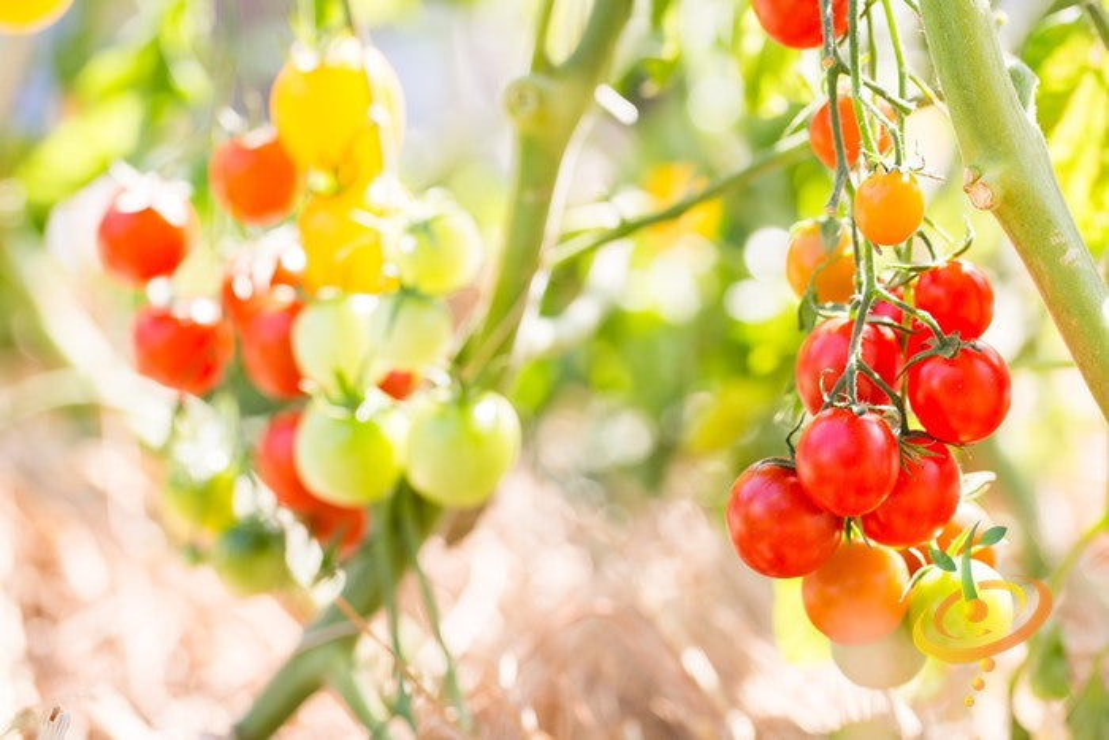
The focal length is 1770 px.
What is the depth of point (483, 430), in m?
0.464
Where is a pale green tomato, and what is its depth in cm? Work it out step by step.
Pixel: (461, 449)
Endpoints: (419, 492), (509, 403)
Size in the image = √((509 − 419)² + (492 − 403)²) = 127 px
Real size ≈ 3.3 cm
Depth = focal length × real size ÷ size in the image = 1770 × 3.3 ÷ 127 = 46.0 cm
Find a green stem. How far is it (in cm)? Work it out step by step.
Pixel: (693, 200)
Endpoints: (550, 263), (807, 143)
Size in the image = √((807 − 550)² + (263 − 143)²) = 284 px
Real size ≈ 7.3 cm
Depth = focal length × real size ÷ size in the image = 1770 × 7.3 ÷ 284 = 45.5 cm
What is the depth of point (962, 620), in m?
0.372
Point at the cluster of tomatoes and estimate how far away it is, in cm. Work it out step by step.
Pixel: (317, 312)
Endpoints: (293, 51), (355, 541)
Size in the image = √((355 − 293)² + (541 − 51)²) = 494 px
Real size ≈ 13.3 cm
Depth = focal length × real size ÷ size in the image = 1770 × 13.3 ÷ 494 = 47.7 cm
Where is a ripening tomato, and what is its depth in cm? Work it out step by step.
Pixel: (322, 105)
Endpoints: (306, 168), (336, 45)
Size in the image = √((336 − 306)² + (168 − 45)²) = 127 px
Real size ≈ 3.4 cm
Depth = focal length × real size ÷ size in the image = 1770 × 3.4 ÷ 127 = 47.4 cm
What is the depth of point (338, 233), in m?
0.469
